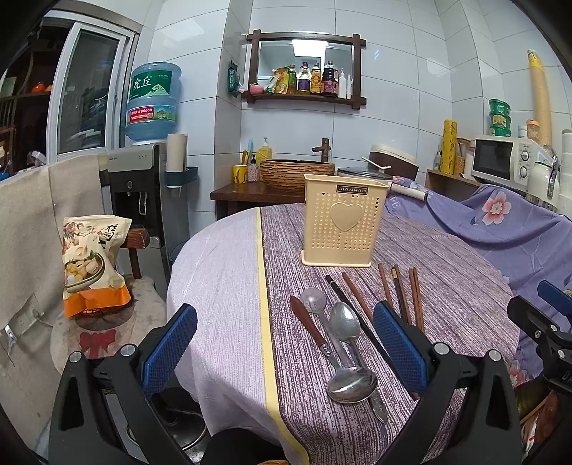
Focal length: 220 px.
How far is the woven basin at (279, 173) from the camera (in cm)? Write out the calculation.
Real size ≈ 13.8 cm
Edge pixels: (296, 190), (298, 160)
Size in pixels = sqrt((298 - 296)^2 + (190 - 160)^2) = 30 px
Depth = focal length * real size / size in pixels = 220 * 13.8 / 30 = 101.2 cm
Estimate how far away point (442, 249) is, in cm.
47.5
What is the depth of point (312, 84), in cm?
106.3
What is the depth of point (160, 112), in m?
0.73
